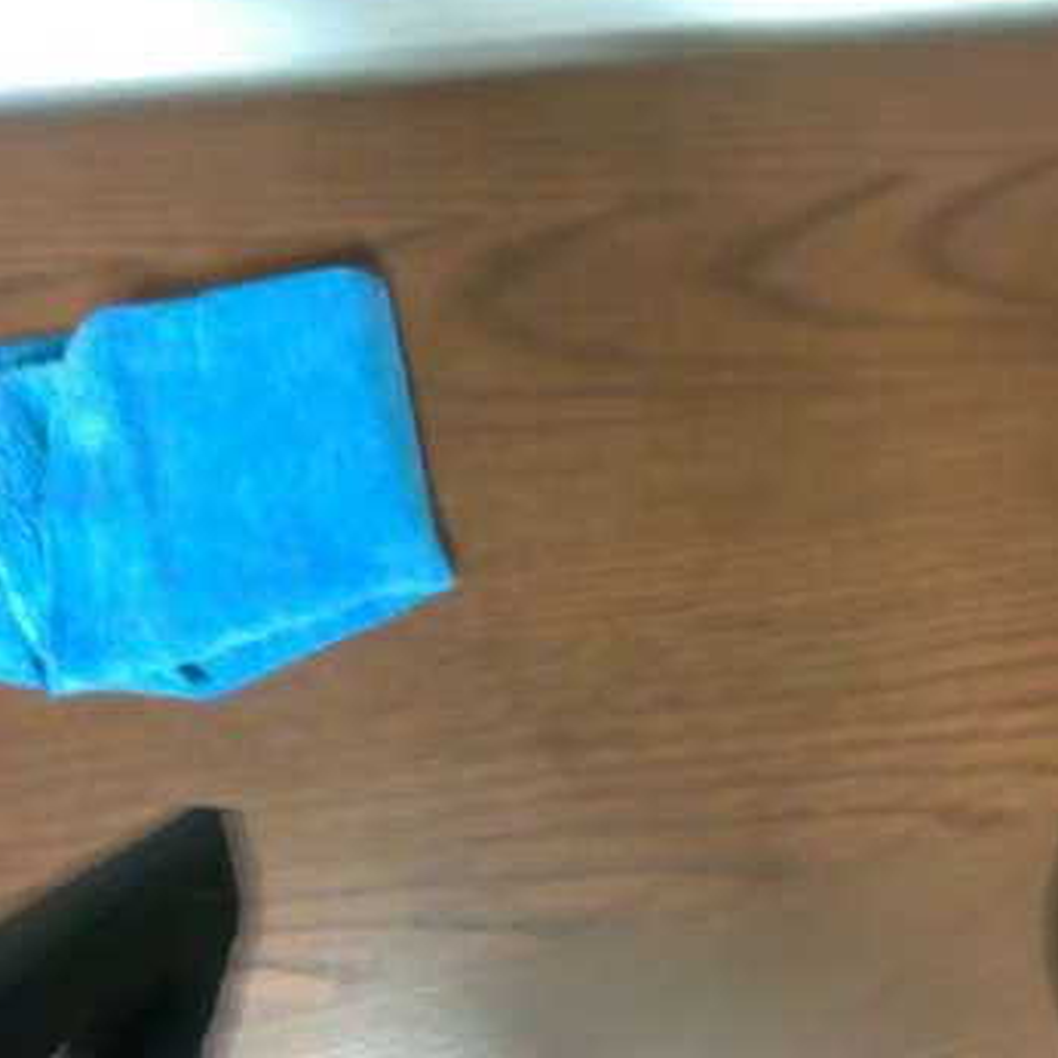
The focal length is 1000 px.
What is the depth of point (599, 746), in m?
0.39
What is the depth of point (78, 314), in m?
0.39
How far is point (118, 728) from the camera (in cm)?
36.9
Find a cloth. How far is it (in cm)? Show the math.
Location: (161, 489)
Edge pixels: (116, 308), (205, 697)
Apparent span = √((205 - 116)² + (697 - 308)²) = 399 px
Physical span ≈ 14.5 cm
Distance = focal length × physical span / apparent span = 1000 × 14.5 / 399 = 36.3 cm
